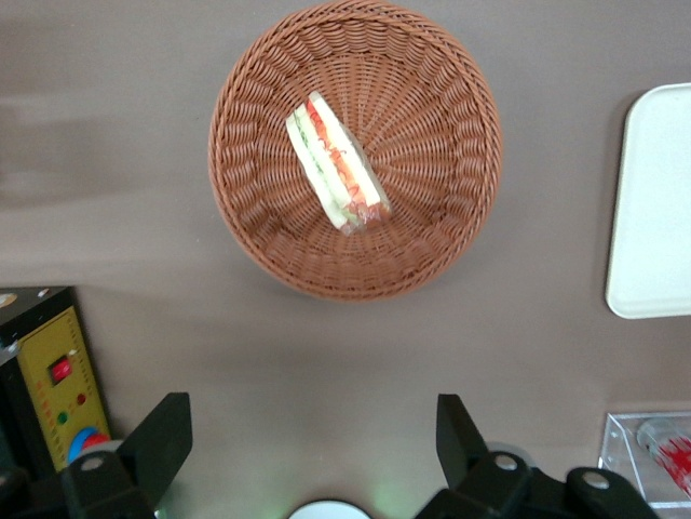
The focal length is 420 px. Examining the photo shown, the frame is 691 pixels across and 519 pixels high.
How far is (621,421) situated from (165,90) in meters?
0.709

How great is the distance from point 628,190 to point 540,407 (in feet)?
0.984

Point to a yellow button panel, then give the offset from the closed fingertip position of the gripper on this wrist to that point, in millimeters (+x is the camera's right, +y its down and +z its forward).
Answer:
(55, 380), offset (-331, 82, 324)

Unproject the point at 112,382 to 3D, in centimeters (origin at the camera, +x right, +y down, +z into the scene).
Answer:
(-32.6, 16.2, 57.5)

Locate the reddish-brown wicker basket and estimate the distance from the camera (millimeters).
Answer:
(431,248), 460 millimeters

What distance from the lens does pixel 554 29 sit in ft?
1.381

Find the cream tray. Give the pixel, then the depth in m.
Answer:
(653, 216), 0.479 m

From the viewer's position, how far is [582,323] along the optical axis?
0.527 m

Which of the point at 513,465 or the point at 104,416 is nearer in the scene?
the point at 513,465

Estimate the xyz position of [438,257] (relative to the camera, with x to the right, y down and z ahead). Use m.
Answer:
(0.096, -0.008, 0.447)

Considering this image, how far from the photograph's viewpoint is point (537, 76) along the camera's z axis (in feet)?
1.427

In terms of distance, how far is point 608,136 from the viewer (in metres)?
0.453

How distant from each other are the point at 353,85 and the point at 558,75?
0.215m

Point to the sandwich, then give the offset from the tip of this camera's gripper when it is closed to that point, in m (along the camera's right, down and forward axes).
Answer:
(336, 163), offset (0.001, -0.143, 0.210)

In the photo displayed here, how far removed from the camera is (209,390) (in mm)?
575

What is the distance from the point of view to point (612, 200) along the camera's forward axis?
0.476m

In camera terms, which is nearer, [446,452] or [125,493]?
[125,493]

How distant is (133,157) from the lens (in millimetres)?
474

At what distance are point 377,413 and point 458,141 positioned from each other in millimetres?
372

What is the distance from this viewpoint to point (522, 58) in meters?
0.430

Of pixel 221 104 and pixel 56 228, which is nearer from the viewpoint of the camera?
pixel 221 104
